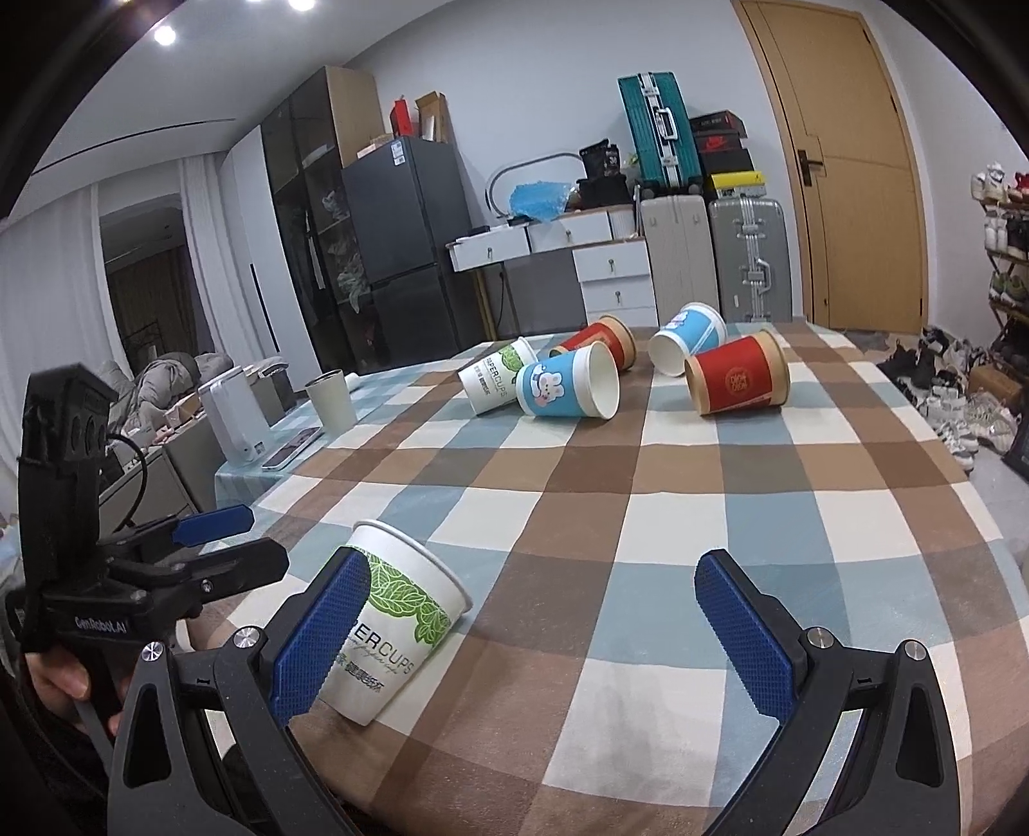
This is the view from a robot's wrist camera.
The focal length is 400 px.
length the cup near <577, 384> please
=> 10.2 centimeters
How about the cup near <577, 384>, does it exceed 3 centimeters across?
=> yes
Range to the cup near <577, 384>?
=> 34.7 centimeters
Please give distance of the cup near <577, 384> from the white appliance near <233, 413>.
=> 81.8 centimeters
